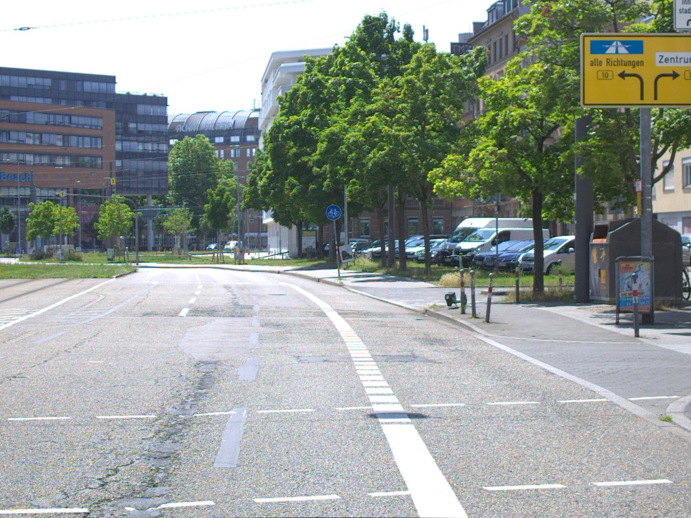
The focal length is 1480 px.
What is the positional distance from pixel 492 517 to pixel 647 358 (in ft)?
37.2

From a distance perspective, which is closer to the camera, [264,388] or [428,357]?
[264,388]

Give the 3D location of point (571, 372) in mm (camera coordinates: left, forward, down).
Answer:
(-2594, 17029, 1299)

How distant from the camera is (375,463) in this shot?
10.2 meters

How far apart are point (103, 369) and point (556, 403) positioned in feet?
19.5

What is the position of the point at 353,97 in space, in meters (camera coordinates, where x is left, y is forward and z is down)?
(-0.37, 66.16, -7.17)

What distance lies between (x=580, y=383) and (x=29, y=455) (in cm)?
697

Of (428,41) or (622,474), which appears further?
(428,41)

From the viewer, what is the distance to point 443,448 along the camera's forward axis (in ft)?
35.7

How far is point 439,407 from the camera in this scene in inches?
525

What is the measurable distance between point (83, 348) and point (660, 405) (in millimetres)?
9550

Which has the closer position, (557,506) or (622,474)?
(557,506)

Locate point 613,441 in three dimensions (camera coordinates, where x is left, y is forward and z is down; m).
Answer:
(-2.03, 11.27, 1.37)

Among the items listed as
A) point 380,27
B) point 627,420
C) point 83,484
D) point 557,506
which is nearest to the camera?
point 557,506

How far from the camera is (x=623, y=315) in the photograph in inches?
1097

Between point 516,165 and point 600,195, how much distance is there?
222 cm

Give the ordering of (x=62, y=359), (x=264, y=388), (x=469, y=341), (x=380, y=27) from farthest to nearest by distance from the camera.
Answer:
1. (x=380, y=27)
2. (x=469, y=341)
3. (x=62, y=359)
4. (x=264, y=388)

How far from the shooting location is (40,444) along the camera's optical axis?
10972 mm

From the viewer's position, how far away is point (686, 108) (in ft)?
82.8

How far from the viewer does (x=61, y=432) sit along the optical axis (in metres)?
11.6

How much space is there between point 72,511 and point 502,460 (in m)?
3.19

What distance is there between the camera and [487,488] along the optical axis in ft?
30.0

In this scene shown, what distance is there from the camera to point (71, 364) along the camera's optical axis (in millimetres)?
17859
